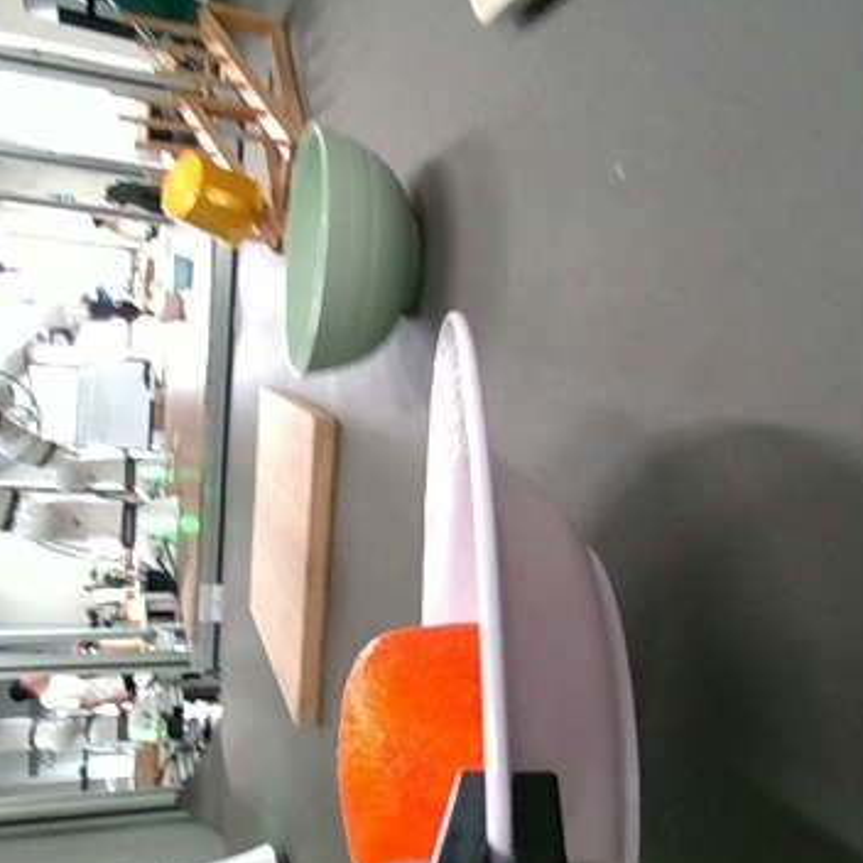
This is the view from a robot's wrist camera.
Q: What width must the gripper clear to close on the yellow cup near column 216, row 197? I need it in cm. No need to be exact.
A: 6 cm
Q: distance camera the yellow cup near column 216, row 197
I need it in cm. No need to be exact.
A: 89 cm
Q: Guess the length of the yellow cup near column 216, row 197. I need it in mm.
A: 92 mm
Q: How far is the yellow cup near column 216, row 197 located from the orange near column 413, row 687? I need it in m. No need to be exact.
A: 0.81 m
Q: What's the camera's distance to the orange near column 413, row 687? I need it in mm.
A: 209 mm
